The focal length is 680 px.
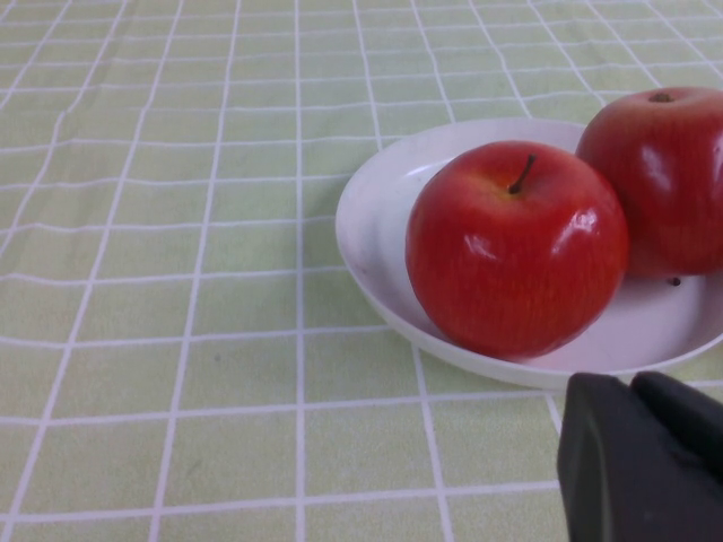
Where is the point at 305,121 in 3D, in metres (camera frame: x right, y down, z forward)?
(-0.033, -0.101, 0.436)

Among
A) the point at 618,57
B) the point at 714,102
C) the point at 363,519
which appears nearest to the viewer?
the point at 363,519

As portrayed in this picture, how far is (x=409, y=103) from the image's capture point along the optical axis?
45.1 cm

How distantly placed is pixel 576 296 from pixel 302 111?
262mm

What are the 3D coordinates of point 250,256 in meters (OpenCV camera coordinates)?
(-0.053, -0.011, 0.337)

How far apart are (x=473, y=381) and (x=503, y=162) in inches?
3.46

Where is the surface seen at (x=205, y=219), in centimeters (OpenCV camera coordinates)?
(-8.0, -3.2, 36.1)

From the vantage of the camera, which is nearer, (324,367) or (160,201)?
(324,367)

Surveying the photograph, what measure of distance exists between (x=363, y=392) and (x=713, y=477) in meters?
0.199

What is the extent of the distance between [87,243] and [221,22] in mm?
288

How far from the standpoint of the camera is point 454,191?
255mm

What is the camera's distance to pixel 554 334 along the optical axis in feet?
0.820

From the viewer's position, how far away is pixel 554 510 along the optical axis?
0.234m

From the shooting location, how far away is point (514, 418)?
26.2cm

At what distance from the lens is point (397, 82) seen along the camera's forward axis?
1.556 feet

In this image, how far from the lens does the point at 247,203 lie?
0.371 meters

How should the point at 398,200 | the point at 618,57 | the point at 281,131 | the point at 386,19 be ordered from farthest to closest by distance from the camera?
the point at 386,19
the point at 618,57
the point at 281,131
the point at 398,200

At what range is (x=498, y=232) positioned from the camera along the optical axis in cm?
23.9

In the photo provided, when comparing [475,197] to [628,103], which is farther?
[628,103]

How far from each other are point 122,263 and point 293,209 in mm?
91

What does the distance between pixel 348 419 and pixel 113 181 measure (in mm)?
215

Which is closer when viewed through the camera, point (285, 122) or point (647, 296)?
point (647, 296)

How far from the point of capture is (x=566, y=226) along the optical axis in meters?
0.238
